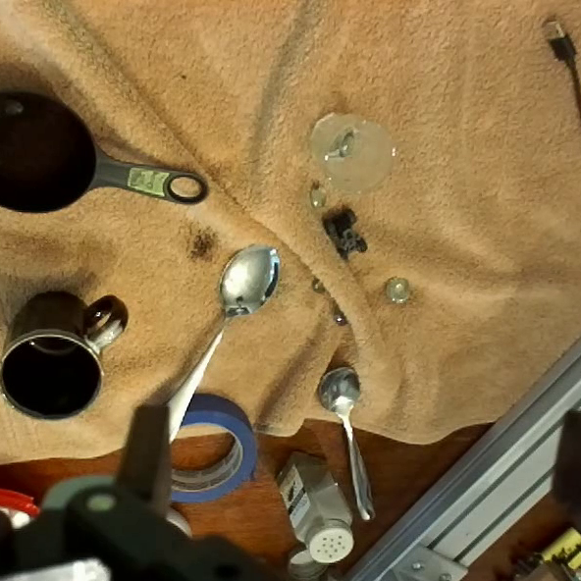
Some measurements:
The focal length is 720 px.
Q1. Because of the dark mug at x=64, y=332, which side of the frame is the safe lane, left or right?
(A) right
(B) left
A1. (A)

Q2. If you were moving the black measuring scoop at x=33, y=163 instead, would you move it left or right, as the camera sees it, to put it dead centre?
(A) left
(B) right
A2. (B)

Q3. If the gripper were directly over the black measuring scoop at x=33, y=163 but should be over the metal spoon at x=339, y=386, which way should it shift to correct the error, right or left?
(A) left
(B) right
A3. (B)

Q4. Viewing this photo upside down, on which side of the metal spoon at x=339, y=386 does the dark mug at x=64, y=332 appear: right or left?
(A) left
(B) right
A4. (B)

